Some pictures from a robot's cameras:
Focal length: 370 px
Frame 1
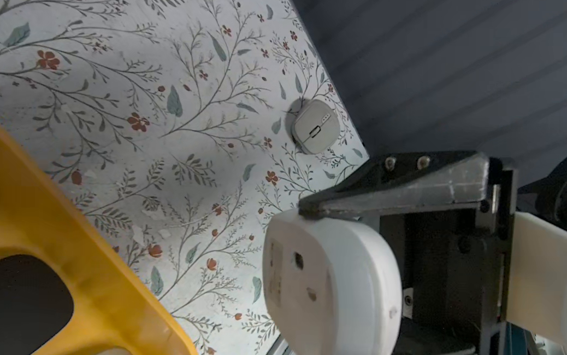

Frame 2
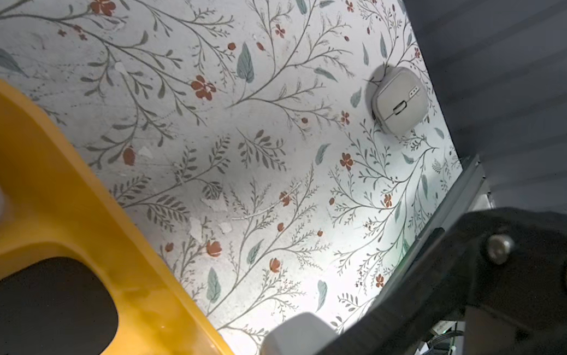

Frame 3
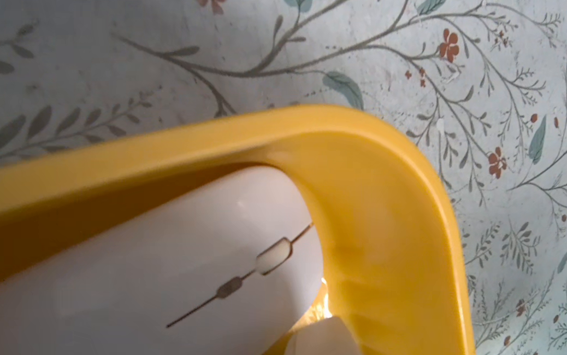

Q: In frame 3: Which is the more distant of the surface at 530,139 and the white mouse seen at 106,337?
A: the surface at 530,139
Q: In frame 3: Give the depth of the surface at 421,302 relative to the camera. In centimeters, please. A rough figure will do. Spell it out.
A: twelve centimetres
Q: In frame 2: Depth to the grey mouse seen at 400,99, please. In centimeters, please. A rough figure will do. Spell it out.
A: forty-two centimetres
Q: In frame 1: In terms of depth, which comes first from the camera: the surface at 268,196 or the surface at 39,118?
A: the surface at 39,118
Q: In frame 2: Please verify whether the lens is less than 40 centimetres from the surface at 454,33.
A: no
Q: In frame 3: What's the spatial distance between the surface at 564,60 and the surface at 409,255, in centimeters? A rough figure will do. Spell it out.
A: twenty-three centimetres
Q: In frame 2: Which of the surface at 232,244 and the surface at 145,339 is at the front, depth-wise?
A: the surface at 145,339
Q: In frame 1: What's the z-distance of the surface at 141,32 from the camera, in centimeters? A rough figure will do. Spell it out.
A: forty-one centimetres
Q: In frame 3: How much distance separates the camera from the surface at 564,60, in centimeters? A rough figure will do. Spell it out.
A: twenty-five centimetres
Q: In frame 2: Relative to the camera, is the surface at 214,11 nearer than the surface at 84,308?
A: no
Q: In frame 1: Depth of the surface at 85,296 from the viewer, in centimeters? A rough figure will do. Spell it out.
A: twenty-eight centimetres
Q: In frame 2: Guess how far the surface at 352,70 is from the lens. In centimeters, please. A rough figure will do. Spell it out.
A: forty-three centimetres
